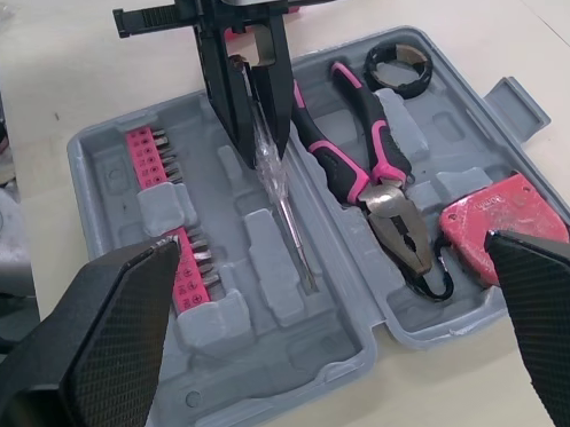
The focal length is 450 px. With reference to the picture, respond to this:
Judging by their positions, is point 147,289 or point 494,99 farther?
point 494,99

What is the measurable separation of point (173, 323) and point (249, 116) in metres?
0.113

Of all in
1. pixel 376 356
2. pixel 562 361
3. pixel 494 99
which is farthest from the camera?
pixel 494 99

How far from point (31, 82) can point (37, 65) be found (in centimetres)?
1.8

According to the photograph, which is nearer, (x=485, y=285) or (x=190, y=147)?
(x=485, y=285)

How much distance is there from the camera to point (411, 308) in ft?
0.760

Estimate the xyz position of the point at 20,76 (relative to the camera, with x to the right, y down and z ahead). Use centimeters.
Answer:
(-20.1, -10.4, 34.2)

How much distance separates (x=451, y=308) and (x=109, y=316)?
0.202 m

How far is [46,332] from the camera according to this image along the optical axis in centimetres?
6.2

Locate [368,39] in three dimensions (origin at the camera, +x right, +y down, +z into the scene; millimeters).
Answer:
(56, -118, 305)

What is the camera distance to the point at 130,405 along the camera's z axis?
0.071 m

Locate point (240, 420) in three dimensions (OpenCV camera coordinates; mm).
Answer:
(-20, 93, 204)

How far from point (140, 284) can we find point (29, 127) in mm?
293

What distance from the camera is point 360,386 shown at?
222mm

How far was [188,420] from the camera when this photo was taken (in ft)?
0.692

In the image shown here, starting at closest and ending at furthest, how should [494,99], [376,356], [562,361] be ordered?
[562,361] < [376,356] < [494,99]

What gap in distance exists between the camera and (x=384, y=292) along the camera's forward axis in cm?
23.1

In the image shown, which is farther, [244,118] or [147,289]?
[244,118]

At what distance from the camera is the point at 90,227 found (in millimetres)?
252

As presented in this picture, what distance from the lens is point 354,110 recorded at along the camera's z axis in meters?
0.291

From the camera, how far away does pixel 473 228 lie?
241 mm

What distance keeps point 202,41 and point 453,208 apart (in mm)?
157

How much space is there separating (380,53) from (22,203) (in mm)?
252
